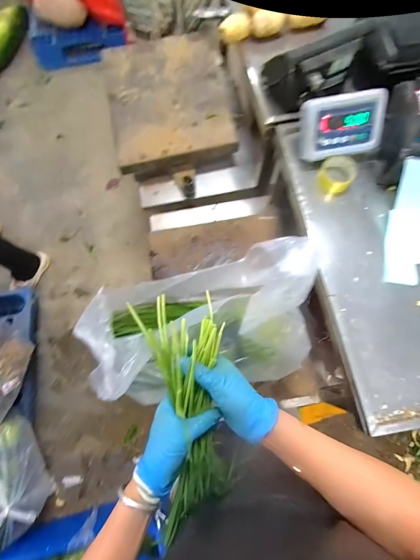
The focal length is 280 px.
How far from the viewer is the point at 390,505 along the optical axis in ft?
0.983

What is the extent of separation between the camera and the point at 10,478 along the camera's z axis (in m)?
1.081

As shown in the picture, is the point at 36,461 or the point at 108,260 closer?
the point at 36,461

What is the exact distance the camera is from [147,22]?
1.661m

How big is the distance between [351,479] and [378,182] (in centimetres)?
71.5

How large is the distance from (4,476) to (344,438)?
4.627 ft

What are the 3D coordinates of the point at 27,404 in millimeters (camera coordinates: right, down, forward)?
(-792, 539, 1220)

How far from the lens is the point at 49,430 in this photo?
1335 mm

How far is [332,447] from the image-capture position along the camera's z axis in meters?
0.337

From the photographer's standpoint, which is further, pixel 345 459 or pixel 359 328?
pixel 359 328

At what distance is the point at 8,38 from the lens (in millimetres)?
1953

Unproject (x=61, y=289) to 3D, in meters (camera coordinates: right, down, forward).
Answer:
(-0.792, 0.048, 1.499)

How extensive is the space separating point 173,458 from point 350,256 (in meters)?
0.600

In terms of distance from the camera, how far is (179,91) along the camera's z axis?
3.745ft

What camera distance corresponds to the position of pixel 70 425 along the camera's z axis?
1344 millimetres

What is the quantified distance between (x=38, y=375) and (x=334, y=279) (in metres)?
1.459

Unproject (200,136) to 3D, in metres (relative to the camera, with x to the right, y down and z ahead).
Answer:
(-0.036, -0.525, 1.029)

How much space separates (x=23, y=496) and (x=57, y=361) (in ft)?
1.835

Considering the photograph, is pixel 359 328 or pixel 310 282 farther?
pixel 359 328

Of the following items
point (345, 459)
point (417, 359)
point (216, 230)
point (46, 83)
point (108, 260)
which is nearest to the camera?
point (345, 459)

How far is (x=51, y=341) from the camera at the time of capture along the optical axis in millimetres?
1469

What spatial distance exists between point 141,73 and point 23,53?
1.657 m

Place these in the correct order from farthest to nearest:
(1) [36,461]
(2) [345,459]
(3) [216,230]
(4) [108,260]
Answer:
(4) [108,260]
(1) [36,461]
(3) [216,230]
(2) [345,459]
